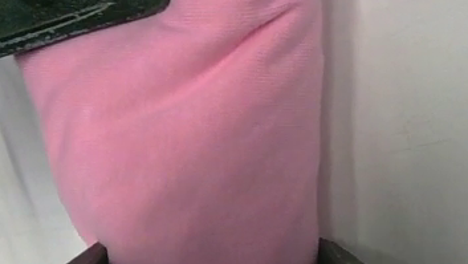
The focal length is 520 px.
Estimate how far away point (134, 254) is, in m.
0.131
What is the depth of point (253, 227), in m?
0.125
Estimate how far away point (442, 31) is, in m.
0.101
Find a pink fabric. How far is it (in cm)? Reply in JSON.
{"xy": [180, 116], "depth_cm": 11.7}
